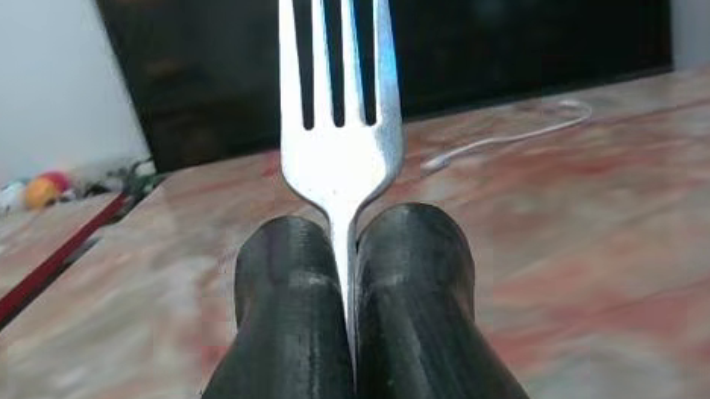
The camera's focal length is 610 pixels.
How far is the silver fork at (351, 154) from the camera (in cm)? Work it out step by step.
Actual size ≈ 2.3 cm
Endpoints: (281, 155), (402, 154)
Apparent size = √((402 − 281)² + (155 − 154)²) = 121 px
Depth = focal length × actual size ÷ apparent size = 610 × 2.3 ÷ 121 = 11.6 cm
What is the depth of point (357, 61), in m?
0.127
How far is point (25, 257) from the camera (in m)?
0.804
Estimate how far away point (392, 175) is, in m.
0.110
